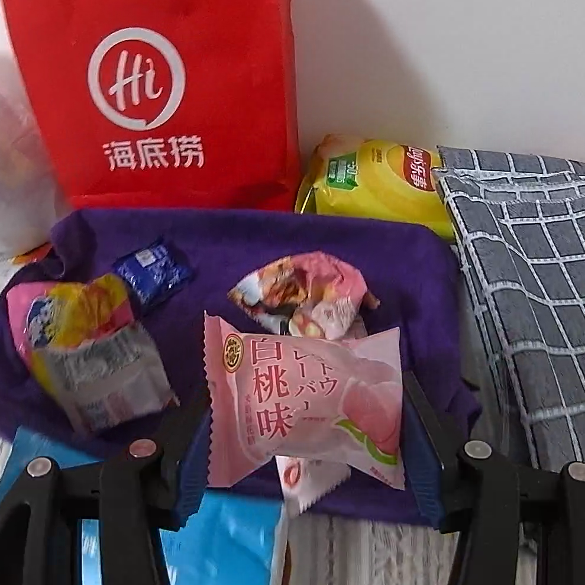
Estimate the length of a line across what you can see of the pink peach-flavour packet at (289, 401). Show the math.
Physical size ≈ 5.5 cm
Edges: (211, 401), (401, 402)
Size in pixels = √((401 - 211)² + (402 - 401)²) = 190 px
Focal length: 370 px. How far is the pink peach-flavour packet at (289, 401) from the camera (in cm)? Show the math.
Distance = focal length · physical size / size in pixels = 370 · 5.5 / 190 = 10.7 cm
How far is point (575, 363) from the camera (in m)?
0.201
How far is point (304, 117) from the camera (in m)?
0.352
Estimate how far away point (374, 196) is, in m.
0.300
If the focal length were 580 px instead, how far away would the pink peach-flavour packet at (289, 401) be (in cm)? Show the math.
Distance = focal length · physical size / size in pixels = 580 · 5.5 / 190 = 16.8 cm
